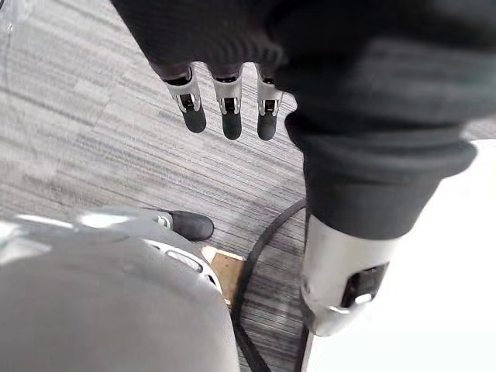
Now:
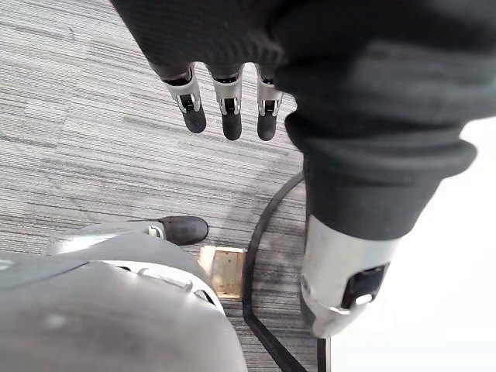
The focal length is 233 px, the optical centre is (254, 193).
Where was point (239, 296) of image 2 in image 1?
[230, 302]
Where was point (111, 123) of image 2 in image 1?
[146, 114]
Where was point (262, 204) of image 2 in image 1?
[269, 218]
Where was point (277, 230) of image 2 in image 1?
[279, 246]
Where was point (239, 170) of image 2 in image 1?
[254, 180]
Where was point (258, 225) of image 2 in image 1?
[261, 237]
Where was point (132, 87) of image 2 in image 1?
hidden
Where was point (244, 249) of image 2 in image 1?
[243, 258]
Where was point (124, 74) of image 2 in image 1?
hidden
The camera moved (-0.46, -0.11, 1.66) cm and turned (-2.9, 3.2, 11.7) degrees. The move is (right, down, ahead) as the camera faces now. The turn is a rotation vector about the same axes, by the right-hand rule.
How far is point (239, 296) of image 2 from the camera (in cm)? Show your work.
Same point in image 1: (230, 302)
Lens distortion: small
Without the rotation = (230, 302) rotated by (2.9, -3.2, -11.7) degrees = (239, 292)
Parallax in y = 292 - 296 = -4 px, too small to triangulate
Depth ≈ 58.1 cm
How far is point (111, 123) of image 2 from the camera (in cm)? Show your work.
Same point in image 1: (146, 114)
Lens distortion: small
Without the rotation = (146, 114) rotated by (2.9, -3.2, -11.7) degrees = (112, 124)
Parallax in x = 112 - 111 = 1 px, too small to triangulate
Depth ≈ 61.3 cm
